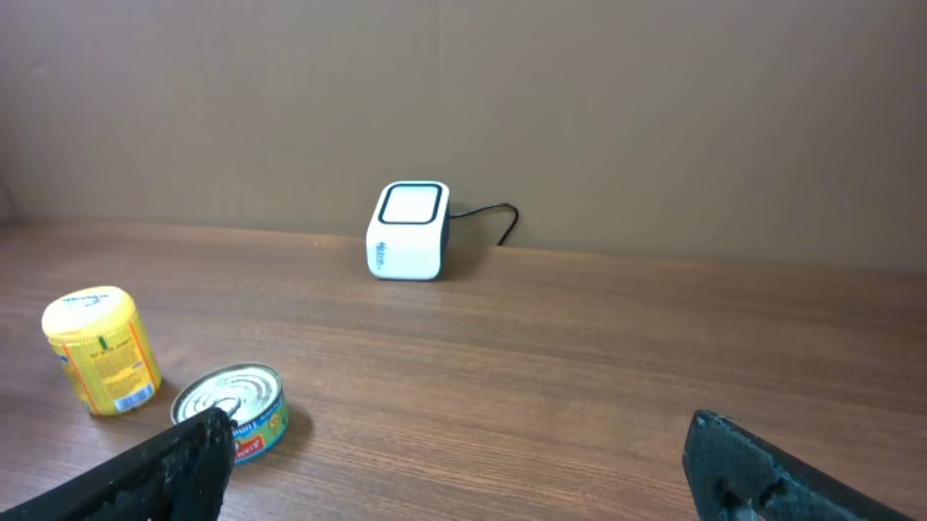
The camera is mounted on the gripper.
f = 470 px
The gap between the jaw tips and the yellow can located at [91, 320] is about 35.9 cm.
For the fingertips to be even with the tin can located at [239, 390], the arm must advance 19.7 cm.
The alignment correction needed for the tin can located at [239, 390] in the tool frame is 16.1 cm left and 15.7 cm down.
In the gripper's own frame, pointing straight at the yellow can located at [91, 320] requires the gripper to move down.
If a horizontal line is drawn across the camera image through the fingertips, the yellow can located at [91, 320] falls above it.
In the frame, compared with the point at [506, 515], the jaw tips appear higher.
